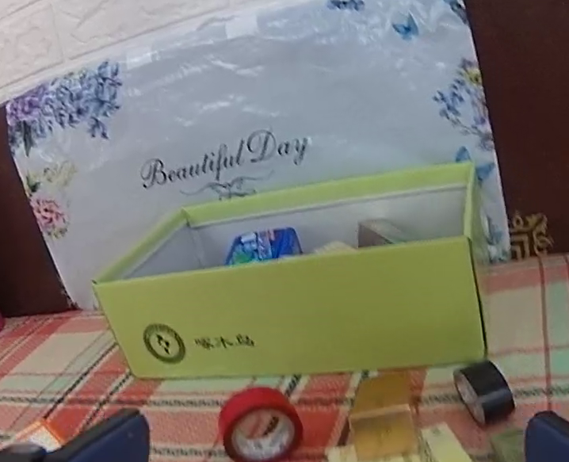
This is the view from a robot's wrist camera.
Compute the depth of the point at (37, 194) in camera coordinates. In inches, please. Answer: Its depth is about 24 in.
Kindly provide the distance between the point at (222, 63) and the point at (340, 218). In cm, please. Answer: I get 17 cm.
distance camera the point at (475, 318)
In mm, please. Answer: About 346 mm.
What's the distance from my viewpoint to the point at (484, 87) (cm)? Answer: Roughly 45 cm.
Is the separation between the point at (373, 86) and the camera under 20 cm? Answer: no
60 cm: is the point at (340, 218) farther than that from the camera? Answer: no
